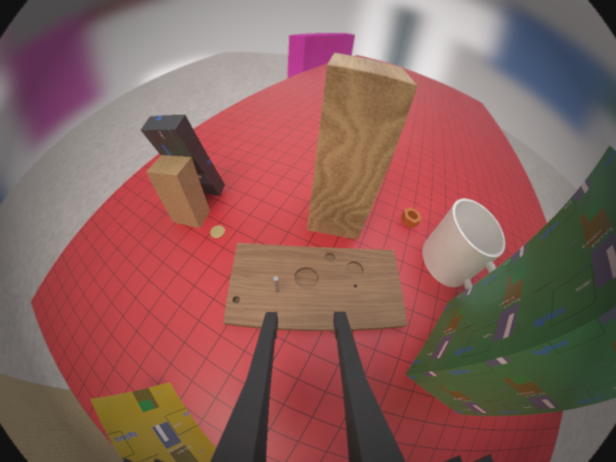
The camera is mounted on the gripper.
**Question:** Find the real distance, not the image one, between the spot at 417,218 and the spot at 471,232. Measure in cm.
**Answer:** 8 centimeters

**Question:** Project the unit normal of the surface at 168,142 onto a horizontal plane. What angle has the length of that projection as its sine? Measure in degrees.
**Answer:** 72°

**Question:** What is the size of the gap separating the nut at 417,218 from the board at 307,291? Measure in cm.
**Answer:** 6 centimeters

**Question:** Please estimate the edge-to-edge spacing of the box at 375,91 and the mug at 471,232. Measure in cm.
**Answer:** 9 centimeters

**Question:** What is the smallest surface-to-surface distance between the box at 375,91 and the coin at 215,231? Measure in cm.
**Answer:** 11 centimeters

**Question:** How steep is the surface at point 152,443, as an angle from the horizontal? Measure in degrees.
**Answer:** 60°

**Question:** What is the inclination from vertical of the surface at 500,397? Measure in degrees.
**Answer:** 0°

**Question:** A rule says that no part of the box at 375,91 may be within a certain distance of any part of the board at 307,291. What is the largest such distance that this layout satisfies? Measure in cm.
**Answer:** 2 centimeters

